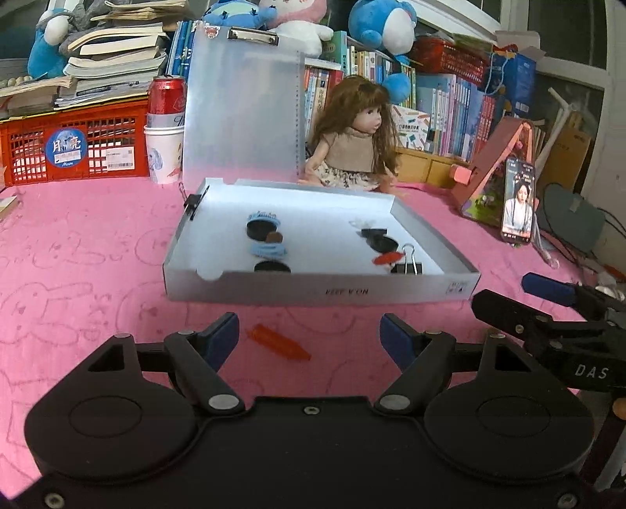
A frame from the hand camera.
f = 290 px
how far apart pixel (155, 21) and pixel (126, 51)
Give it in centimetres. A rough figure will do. 8 centimetres
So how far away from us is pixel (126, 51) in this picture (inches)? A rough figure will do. 14 inches
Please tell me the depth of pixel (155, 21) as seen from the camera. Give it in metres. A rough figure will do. 0.35 metres
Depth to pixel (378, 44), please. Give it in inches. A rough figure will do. 22 inches
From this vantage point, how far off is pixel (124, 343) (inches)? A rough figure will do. 3 inches
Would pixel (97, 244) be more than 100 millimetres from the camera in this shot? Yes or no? yes
